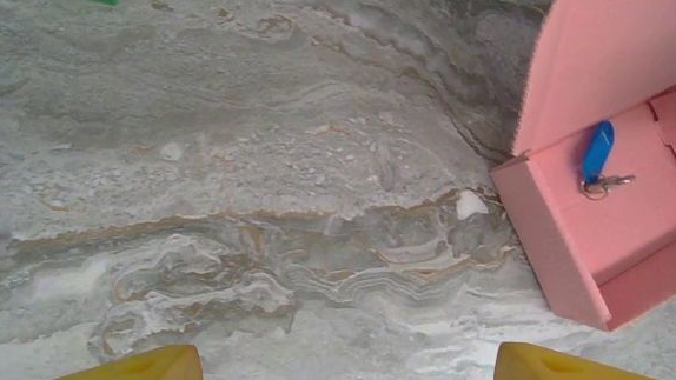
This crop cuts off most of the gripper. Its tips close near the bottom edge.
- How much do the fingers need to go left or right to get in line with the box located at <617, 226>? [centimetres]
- The lateral shift required before the jaws line up with the box located at <617, 226> is 18.7 centimeters right.
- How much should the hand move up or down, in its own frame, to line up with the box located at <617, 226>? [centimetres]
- The gripper's vertical error to the box located at <617, 226>, expressed in its own frame, is 8.3 centimeters down.
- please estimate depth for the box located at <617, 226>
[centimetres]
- The z-distance from the camera to the box located at <617, 226> is 31.6 centimeters.
